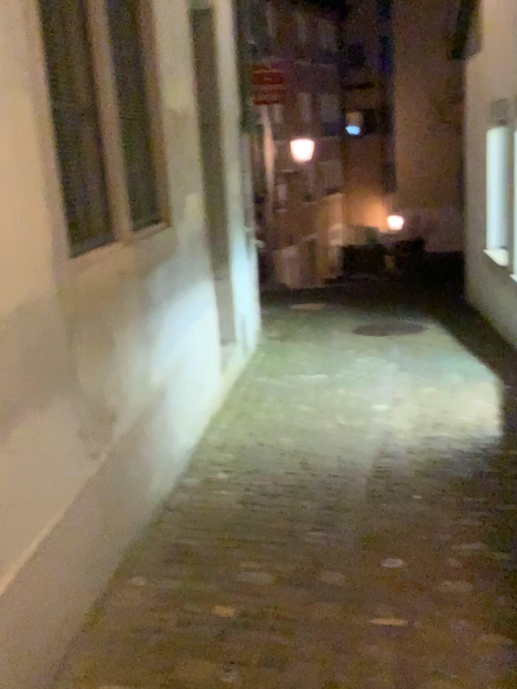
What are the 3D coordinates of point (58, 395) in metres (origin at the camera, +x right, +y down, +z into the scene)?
(-0.59, 0.15, 2.45)

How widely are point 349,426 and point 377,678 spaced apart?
239 cm

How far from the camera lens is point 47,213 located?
2.47m

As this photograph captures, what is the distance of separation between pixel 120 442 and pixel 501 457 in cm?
174

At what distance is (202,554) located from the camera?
293cm

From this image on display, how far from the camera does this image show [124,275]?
3306 mm

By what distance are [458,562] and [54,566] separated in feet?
4.30

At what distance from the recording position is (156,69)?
419 centimetres

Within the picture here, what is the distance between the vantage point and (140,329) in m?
3.48

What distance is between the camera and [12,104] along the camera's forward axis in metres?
2.19

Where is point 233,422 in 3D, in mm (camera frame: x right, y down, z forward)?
(-140, 435, 4608)

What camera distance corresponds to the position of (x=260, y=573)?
109 inches

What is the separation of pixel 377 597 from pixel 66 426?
108 centimetres

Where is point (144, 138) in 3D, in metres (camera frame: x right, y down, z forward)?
(-0.55, -0.98, 3.95)

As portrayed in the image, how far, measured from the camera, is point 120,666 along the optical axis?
2.20 m

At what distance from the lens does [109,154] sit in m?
3.21
